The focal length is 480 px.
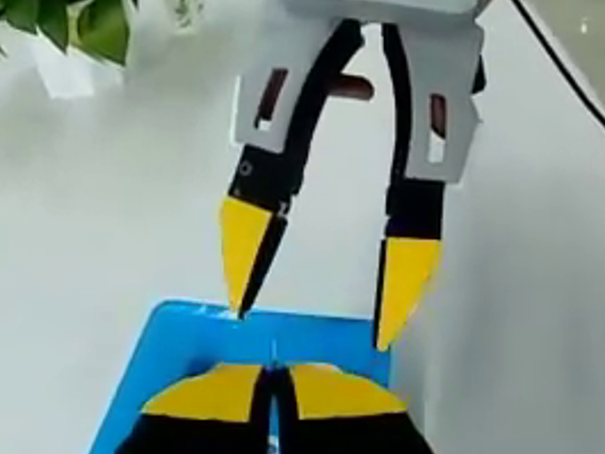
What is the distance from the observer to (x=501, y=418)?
0.764 ft

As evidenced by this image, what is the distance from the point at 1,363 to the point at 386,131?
1.231ft

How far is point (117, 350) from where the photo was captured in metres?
0.284

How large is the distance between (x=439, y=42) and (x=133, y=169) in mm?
329

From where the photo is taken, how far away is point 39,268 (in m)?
0.337

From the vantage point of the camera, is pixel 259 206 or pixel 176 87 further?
pixel 176 87

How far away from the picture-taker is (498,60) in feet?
1.727

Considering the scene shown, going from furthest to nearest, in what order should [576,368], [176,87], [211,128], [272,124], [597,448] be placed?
[176,87], [211,128], [576,368], [597,448], [272,124]

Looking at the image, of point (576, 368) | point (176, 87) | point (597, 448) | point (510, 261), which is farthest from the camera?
point (176, 87)

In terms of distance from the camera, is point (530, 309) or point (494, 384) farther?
point (530, 309)

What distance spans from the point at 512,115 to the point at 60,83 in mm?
532

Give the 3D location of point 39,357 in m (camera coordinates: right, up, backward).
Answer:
(-0.170, -0.093, -0.279)

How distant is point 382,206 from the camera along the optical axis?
14.33 inches

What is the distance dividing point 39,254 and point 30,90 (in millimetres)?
361

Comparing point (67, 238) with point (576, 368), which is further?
point (67, 238)

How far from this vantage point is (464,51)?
16.9cm

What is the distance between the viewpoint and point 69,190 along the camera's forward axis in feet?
1.337

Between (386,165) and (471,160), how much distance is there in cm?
7.5

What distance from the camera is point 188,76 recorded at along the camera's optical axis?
56.0 centimetres

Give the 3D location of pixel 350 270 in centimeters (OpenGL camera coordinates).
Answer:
(3.2, -2.9, -32.2)

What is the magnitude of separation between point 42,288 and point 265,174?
0.235 metres

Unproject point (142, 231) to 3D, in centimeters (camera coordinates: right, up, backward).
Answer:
(-12.4, -0.6, -36.3)

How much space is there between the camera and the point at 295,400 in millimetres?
100
